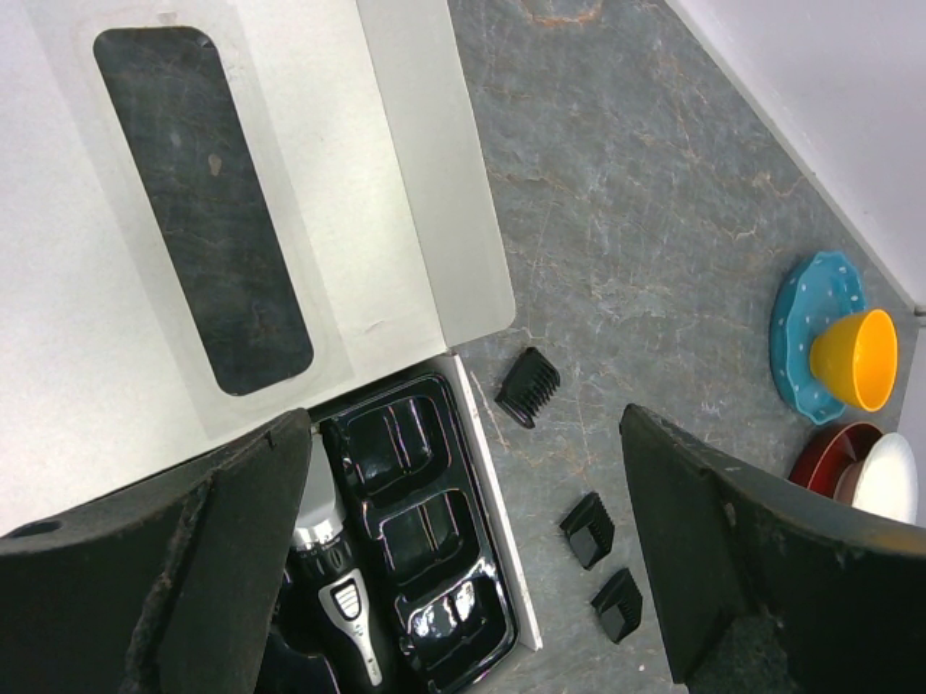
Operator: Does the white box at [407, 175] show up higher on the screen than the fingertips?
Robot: yes
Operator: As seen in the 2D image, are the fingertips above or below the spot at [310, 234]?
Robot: below
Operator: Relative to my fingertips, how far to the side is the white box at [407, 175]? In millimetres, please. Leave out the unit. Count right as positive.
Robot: -30
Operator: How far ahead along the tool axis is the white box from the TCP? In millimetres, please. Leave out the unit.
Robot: 169
